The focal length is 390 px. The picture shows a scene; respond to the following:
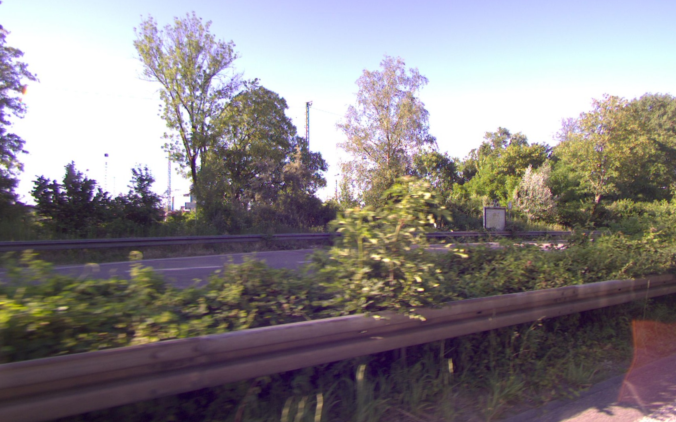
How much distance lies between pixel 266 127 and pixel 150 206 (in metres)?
18.5

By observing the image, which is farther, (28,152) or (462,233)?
(28,152)

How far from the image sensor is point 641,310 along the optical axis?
5.44 m

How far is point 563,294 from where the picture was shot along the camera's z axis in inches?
176

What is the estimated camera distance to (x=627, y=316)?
17.1 feet

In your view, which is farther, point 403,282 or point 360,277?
point 403,282

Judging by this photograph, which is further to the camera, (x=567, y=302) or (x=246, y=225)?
(x=246, y=225)

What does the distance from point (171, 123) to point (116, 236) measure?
22970mm

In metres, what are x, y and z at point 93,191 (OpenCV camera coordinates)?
(-10.63, -0.84, 16.73)

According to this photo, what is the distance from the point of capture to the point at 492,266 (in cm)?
450

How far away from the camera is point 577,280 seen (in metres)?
4.42

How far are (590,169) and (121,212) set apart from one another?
4060 cm

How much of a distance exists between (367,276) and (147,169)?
17376mm

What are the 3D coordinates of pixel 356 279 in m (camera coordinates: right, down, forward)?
(0.13, 0.50, 2.95)

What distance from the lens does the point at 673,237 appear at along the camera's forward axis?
6.71 meters

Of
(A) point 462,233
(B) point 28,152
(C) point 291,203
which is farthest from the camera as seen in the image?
(B) point 28,152

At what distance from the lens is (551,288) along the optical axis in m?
4.19

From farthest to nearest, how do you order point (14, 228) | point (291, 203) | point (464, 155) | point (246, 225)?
1. point (464, 155)
2. point (291, 203)
3. point (246, 225)
4. point (14, 228)

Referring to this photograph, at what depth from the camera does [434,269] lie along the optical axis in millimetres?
2849

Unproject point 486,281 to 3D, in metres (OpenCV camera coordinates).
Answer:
(1.58, 0.72, 4.22)

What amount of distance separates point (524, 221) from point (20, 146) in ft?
140

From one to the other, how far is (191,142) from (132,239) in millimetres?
19166

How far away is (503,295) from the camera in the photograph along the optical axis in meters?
3.73
